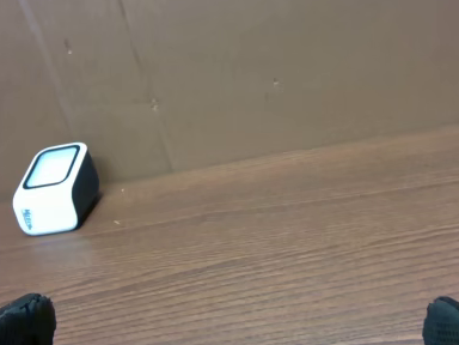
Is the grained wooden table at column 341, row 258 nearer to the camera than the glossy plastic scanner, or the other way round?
Of the glossy plastic scanner and the grained wooden table, the shallower in depth is the grained wooden table.
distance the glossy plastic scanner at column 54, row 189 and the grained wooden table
The glossy plastic scanner and the grained wooden table sit about 39 cm from each other.
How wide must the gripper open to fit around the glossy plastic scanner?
The true width of the glossy plastic scanner is 12 cm.
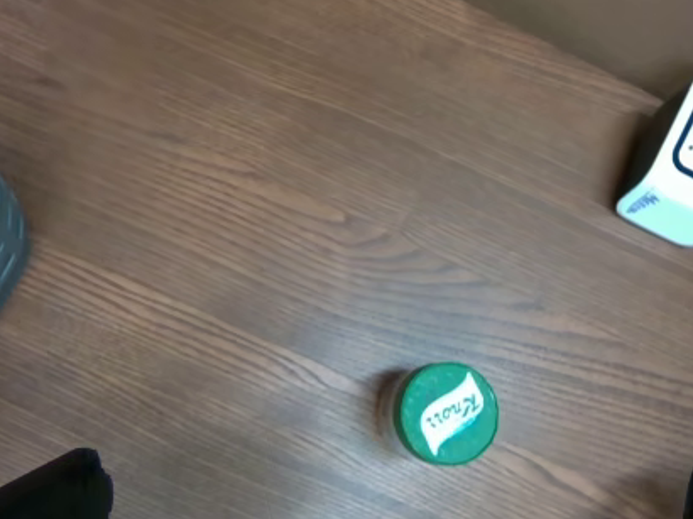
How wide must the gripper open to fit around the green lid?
The true width of the green lid is 7 cm.
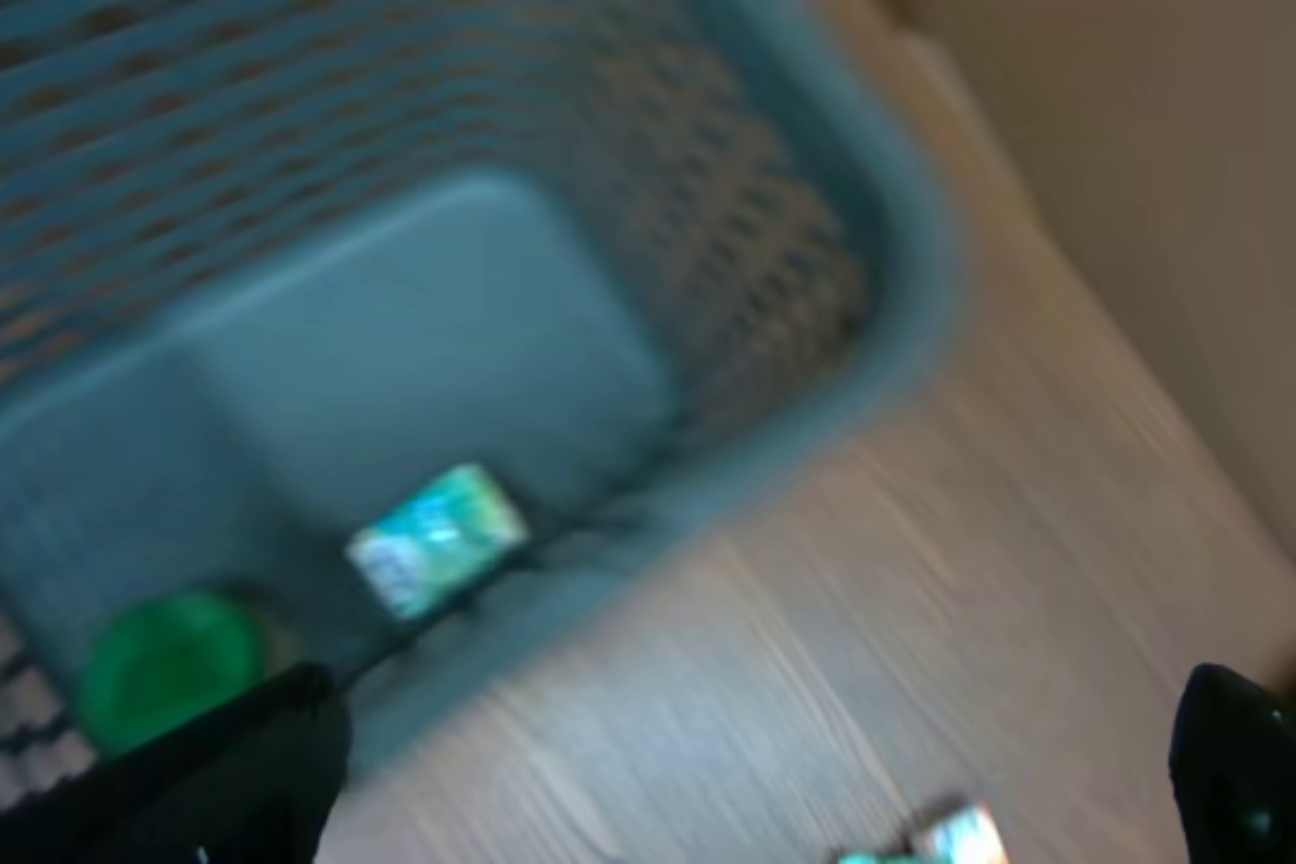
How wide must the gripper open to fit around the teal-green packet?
The true width of the teal-green packet is 6 cm.
